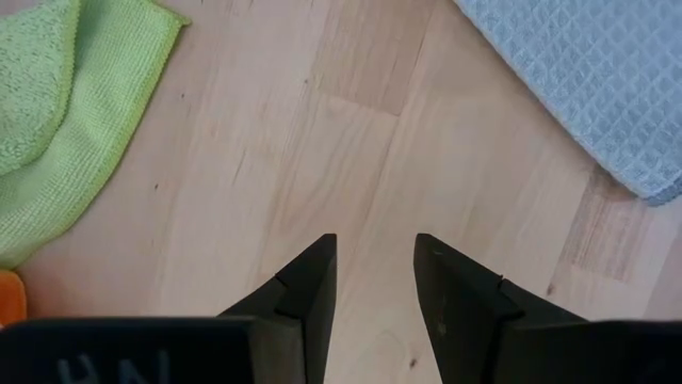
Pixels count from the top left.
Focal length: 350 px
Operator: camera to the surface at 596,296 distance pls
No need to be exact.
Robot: 16 cm
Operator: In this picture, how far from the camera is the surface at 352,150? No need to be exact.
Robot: 17 cm
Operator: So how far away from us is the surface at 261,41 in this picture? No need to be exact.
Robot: 16 cm
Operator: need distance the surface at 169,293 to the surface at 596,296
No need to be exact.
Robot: 21 cm
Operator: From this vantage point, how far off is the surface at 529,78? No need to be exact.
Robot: 16 cm
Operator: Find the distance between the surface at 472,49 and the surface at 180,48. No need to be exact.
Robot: 14 cm
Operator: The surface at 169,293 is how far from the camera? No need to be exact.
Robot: 18 cm
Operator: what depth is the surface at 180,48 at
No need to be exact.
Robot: 17 cm
